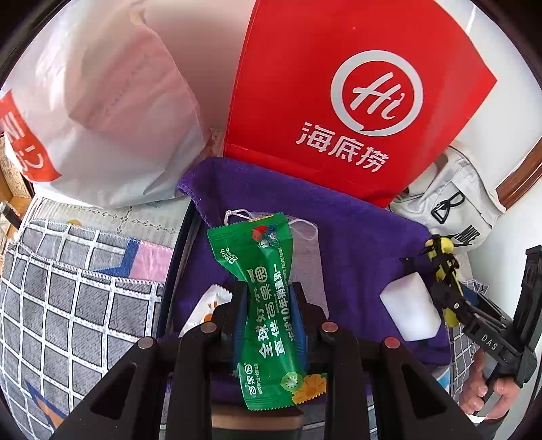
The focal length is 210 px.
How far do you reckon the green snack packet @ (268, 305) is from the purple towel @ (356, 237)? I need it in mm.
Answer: 176 mm
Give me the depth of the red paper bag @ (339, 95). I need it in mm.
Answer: 131 mm
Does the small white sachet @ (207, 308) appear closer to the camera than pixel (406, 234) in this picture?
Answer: yes
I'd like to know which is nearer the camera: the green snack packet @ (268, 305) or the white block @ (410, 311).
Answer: the green snack packet
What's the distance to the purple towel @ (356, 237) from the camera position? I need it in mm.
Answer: 242 mm
